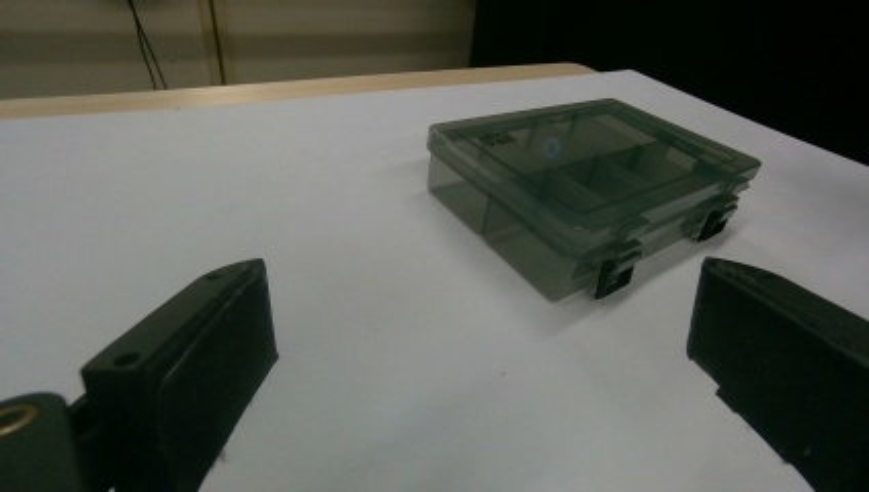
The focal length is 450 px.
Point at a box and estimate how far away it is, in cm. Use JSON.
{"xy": [525, 185], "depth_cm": 24.7}
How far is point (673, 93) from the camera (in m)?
0.591
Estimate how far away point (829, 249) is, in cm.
33.0
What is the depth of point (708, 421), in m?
0.196
